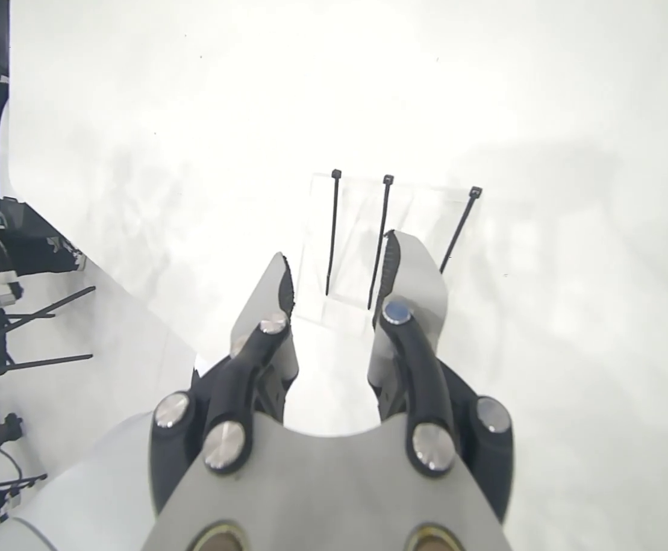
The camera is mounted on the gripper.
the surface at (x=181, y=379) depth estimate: 1526 millimeters
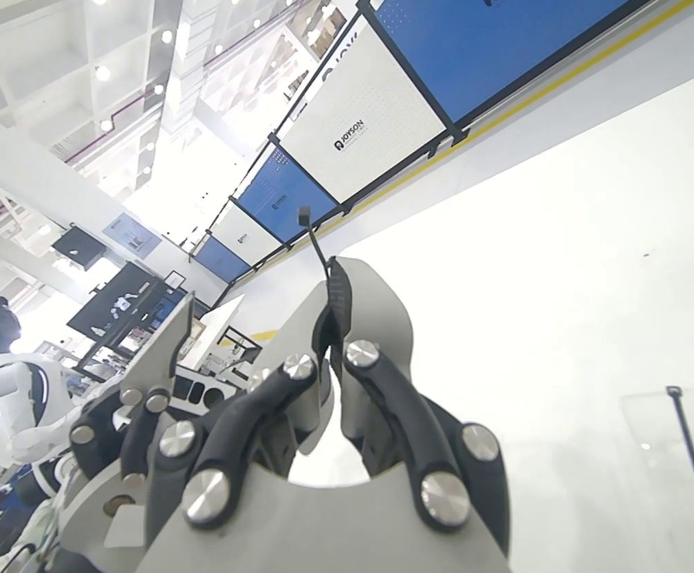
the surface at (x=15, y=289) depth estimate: 5153 millimeters
